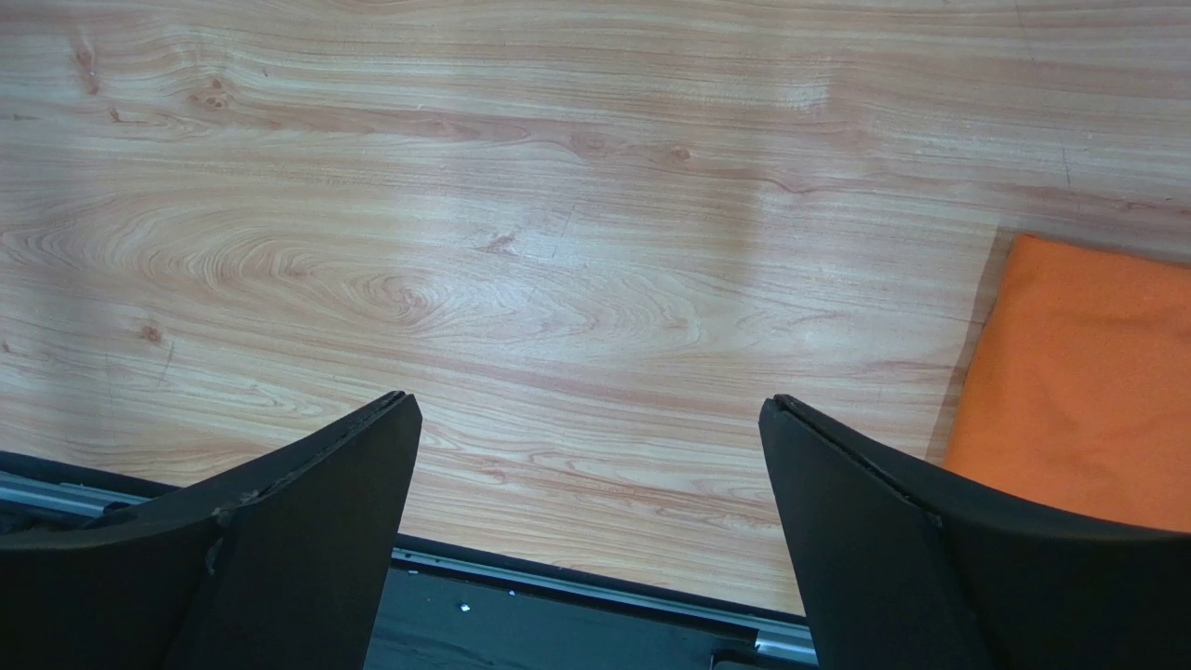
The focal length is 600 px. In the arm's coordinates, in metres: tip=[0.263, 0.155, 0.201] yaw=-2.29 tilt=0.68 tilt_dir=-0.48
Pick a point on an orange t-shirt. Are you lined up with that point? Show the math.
Orange t-shirt: at (1073, 417)
Where the gripper would land if lowered vertically: (656, 287)
Offset right in the image ≈ 0.196 m
Offset up in the image ≈ -0.053 m
Image right, in the arm's axes = (cos(yaw), sin(yaw)) = (cos(-2.29), sin(-2.29)) = (-0.659, -0.752)
Image up, in the arm's axes = (-sin(yaw), cos(yaw)) = (0.752, -0.659)
Move = offset right × image right + offset up × image up = 0.196 × (-0.659, -0.752) + (-0.053) × (0.752, -0.659) = (-0.169, -0.112) m
Target = tip + move = (0.263, 0.155) + (-0.169, -0.112) = (0.094, 0.043) m
Length of the move = √((-0.169)² + (-0.112)²) = 0.203 m
Lined up (within 0.02 m)? 0.203 ≥ 0.02, so no
